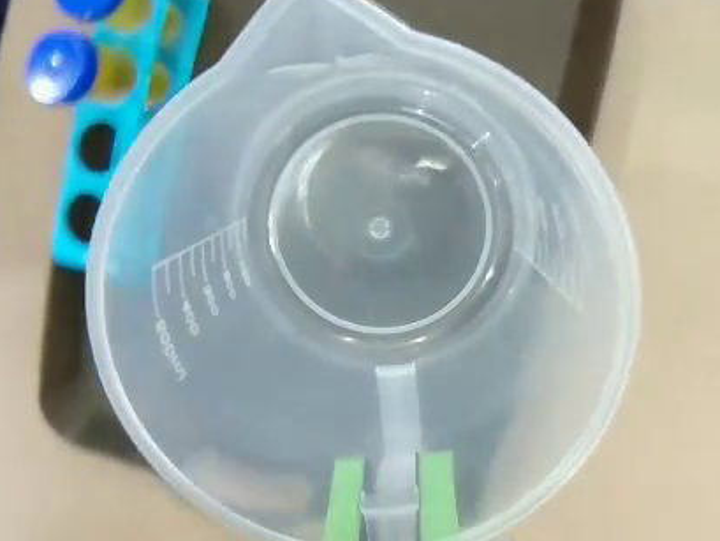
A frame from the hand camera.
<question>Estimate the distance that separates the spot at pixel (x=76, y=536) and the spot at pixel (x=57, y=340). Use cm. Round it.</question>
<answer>Approx. 17 cm.</answer>
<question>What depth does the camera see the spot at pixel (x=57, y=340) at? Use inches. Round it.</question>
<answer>Approx. 15 in.</answer>
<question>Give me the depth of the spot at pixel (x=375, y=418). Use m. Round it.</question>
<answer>Approx. 0.16 m.</answer>
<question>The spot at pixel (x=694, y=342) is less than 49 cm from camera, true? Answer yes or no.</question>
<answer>Yes.</answer>
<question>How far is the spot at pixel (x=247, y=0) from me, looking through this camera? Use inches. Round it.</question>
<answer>Approx. 14 in.</answer>
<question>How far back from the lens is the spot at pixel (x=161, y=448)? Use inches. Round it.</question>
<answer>Approx. 4 in.</answer>
